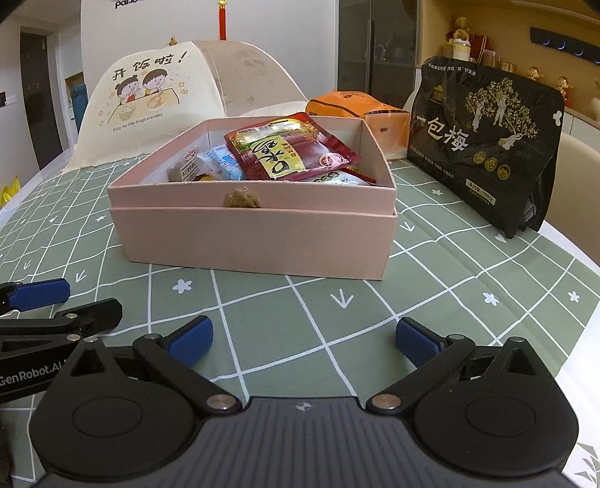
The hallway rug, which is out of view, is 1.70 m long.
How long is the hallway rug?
The hallway rug is 1.70 m long.

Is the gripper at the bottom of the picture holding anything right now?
No, nothing

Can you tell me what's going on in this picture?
An open robot gripper faces a pink box of packaged snacks on a table with a green checked cloth, with bags and a printed fabric item behind it.

What distance separates the cream food-cover tent @ column 150, row 101 from pixel column 380, row 98? A rough figure will do. Answer in a sentence.
The cream food-cover tent @ column 150, row 101 and pixel column 380, row 98 sit about 1406 millimetres from each other.

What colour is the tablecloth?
Green with white lines

Which object lies further away from the lens, the cream food-cover tent @ column 150, row 101 or the tall black plum bag @ column 484, row 139? Answer in a sentence.
Of the cream food-cover tent @ column 150, row 101 and the tall black plum bag @ column 484, row 139, the camera is farther from the cream food-cover tent.

Please tell me the depth of the pink box @ column 258, row 240 as seen from the camera. A rough figure will do. Answer in a sentence.
The pink box @ column 258, row 240 is at a depth of 170 millimetres.

